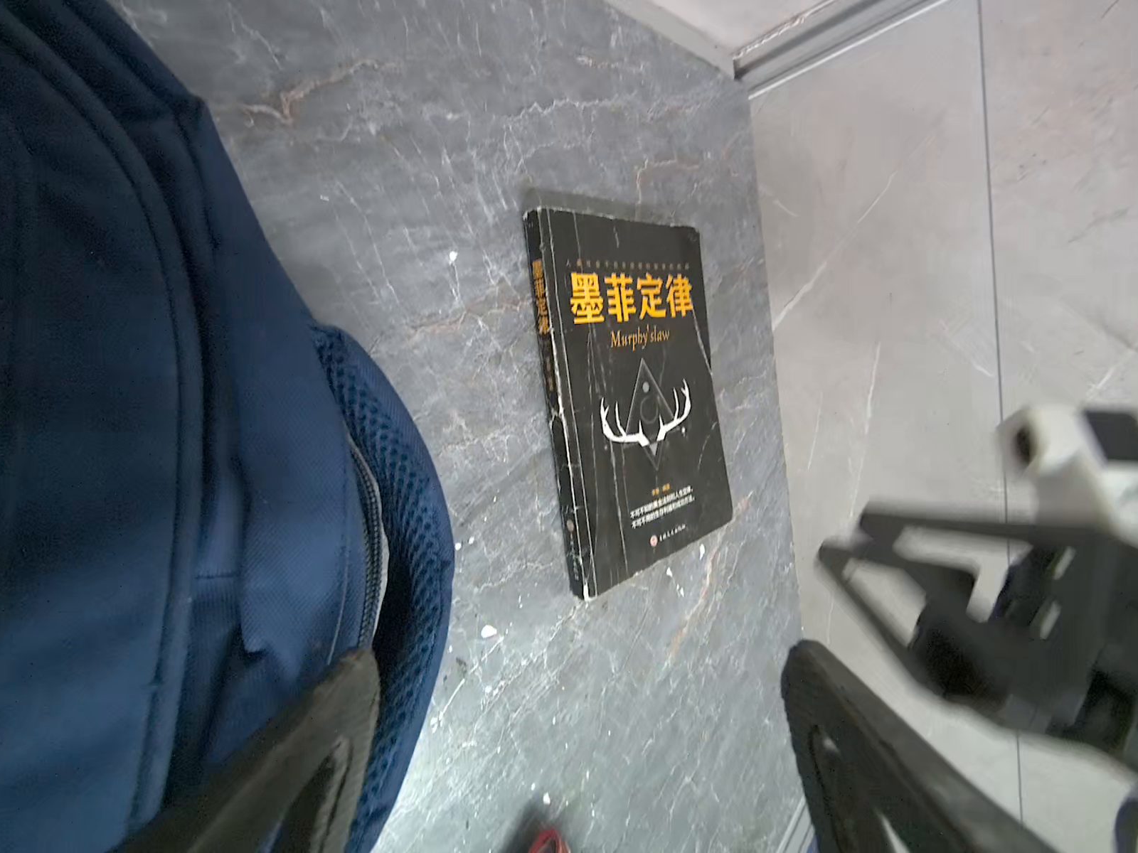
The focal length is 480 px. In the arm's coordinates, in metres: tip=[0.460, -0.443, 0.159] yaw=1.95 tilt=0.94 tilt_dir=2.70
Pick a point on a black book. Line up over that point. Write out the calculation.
Black book: at (615, 271)
Going straight down, the gripper lands at: (579, 684)
Offset right in the picture ≈ 0.155 m
Offset up in the picture ≈ 0.157 m
Picture right, in the arm's axes = (cos(yaw), sin(yaw)) = (cos(1.95), sin(1.95)) = (-0.370, 0.929)
Picture up, in the arm's axes = (-sin(yaw), cos(yaw)) = (-0.929, -0.370)
Move = offset right × picture right + offset up × picture up = 0.155 × (-0.370, 0.929) + 0.157 × (-0.929, -0.370) = (-0.203, 0.086) m
New position = tip + move = (0.460, -0.443) + (-0.203, 0.086) = (0.257, -0.357) m
Length of the move = √((-0.203)² + 0.086²) = 0.220 m
Lined up to begin with (within 0.02 m)? 0.220 ≥ 0.02, so no
